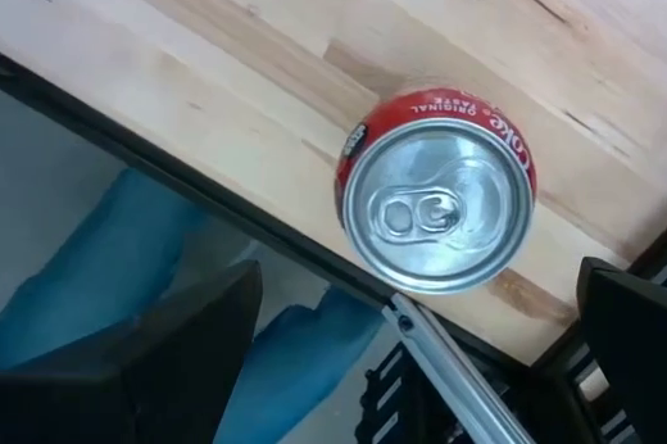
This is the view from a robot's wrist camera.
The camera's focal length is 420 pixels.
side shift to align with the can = Right 0.4 centimetres
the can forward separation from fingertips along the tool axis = 2.2 centimetres
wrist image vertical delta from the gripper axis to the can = Up 1.9 centimetres
